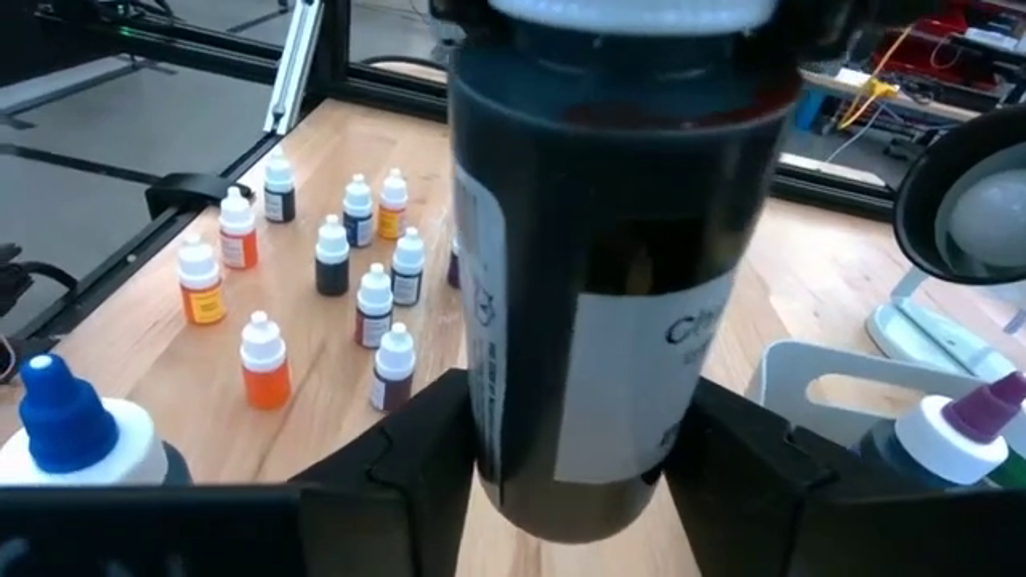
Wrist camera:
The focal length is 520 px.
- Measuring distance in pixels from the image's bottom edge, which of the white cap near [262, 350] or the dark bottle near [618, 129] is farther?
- the dark bottle
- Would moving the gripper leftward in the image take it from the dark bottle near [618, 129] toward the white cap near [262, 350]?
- yes
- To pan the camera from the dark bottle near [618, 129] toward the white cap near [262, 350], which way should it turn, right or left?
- left
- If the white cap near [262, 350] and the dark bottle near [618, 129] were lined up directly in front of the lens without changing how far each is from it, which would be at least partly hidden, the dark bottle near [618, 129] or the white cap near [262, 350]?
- the white cap
